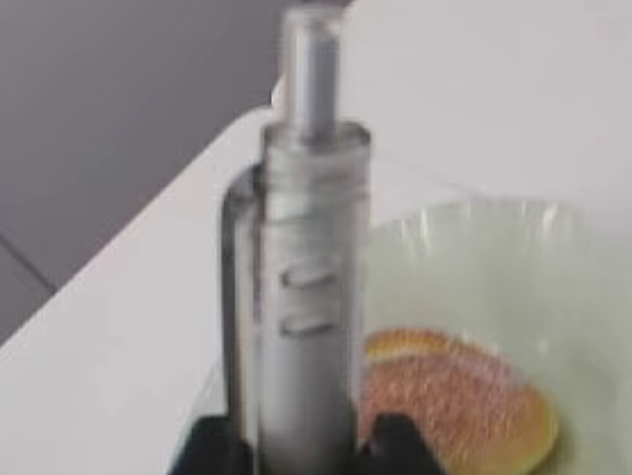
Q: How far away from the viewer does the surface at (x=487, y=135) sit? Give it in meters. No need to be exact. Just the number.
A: 0.62
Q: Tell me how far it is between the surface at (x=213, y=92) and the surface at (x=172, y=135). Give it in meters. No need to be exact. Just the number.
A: 0.07
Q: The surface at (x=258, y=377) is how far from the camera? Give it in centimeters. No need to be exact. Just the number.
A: 11
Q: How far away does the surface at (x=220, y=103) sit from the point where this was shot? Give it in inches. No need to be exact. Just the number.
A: 50
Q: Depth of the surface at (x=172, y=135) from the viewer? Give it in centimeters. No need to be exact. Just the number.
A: 125
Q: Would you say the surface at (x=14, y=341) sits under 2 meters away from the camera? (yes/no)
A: yes
